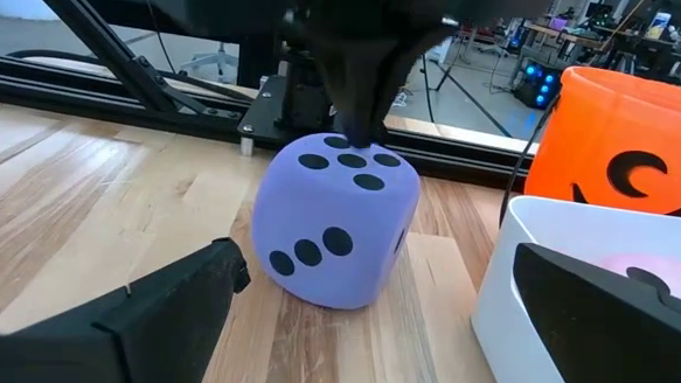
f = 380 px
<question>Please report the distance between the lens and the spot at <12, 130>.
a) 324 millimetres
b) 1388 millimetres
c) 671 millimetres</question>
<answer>a)</answer>
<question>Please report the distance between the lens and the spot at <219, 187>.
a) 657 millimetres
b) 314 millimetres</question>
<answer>b)</answer>
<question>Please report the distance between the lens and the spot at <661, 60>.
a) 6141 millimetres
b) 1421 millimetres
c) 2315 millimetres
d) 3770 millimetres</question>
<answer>d)</answer>
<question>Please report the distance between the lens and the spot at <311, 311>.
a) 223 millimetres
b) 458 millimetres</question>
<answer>a)</answer>
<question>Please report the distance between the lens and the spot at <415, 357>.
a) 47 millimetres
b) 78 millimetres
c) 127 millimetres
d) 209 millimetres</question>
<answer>d)</answer>
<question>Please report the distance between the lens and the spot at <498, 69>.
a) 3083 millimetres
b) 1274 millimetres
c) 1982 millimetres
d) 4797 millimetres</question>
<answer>d)</answer>
